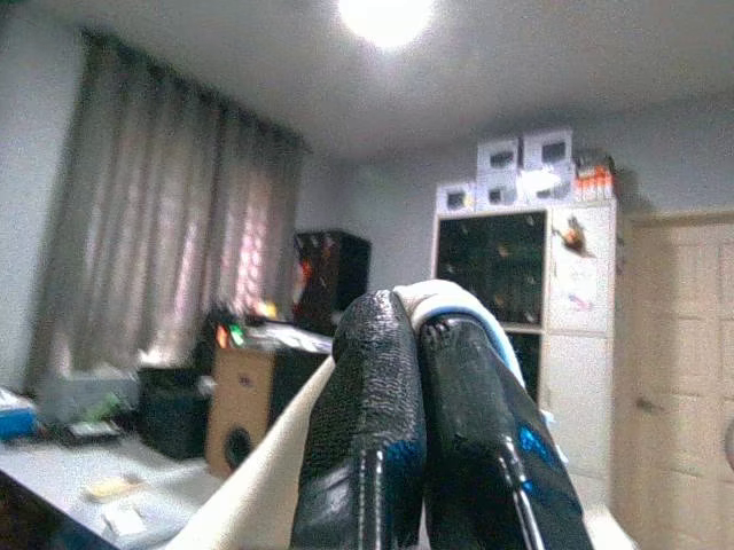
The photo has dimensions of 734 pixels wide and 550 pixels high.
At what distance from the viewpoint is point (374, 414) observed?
6.1cm

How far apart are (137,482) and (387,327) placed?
43.97 inches

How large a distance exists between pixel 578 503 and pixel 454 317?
1.33 inches

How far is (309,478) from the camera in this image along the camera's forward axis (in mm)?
60

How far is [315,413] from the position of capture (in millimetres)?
69

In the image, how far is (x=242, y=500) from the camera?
0.323 ft

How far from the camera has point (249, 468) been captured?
10.5 cm

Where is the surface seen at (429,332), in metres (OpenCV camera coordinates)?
(0.010, 0.010, 0.082)

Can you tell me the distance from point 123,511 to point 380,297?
103.2cm

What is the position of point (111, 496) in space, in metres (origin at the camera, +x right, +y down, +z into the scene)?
(-0.521, 0.443, 0.923)

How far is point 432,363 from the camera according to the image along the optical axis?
7.4 centimetres

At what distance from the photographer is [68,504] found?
3.015 ft

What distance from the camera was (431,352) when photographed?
0.08 metres

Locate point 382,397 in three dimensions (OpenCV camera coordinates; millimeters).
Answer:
(2, 16, 63)

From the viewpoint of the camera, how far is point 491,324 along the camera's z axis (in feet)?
0.28
